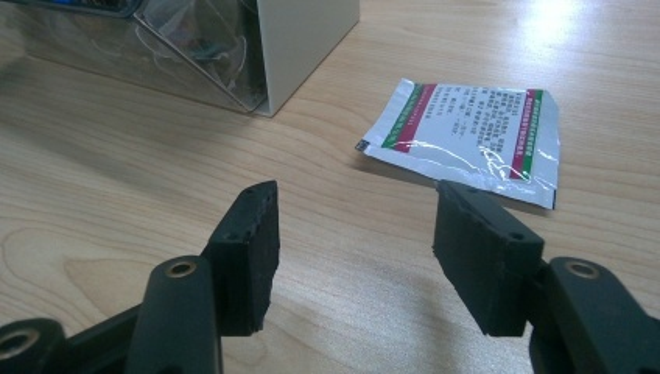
<question>Give me the depth of pixel (172, 232). Measure in centimeters.</question>
<answer>15.4</answer>
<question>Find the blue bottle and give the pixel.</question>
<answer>Blue bottle not found</answer>
<question>Checking: how far is the small flat sachet at pixel (467, 141) from my camera right now? Measure in centimeters.</question>
<answer>15.8</answer>
